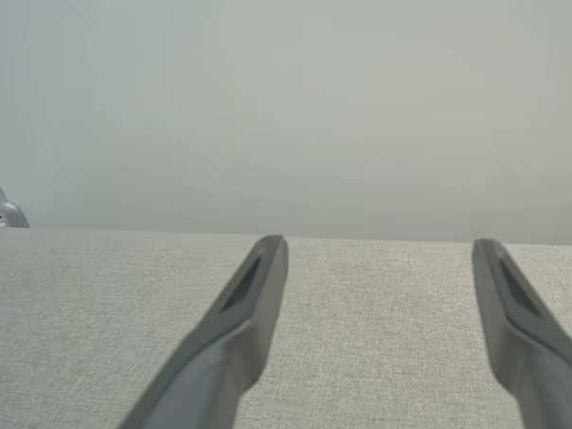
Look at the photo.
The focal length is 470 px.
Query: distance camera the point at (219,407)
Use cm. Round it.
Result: 8 centimetres
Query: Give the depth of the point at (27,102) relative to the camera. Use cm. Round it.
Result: 79 centimetres
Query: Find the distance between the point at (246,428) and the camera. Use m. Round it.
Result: 0.28 metres
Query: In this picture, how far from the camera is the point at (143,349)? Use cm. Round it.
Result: 35 centimetres
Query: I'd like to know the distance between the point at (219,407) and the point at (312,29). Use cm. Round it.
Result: 55 centimetres
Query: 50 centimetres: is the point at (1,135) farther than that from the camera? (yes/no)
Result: yes
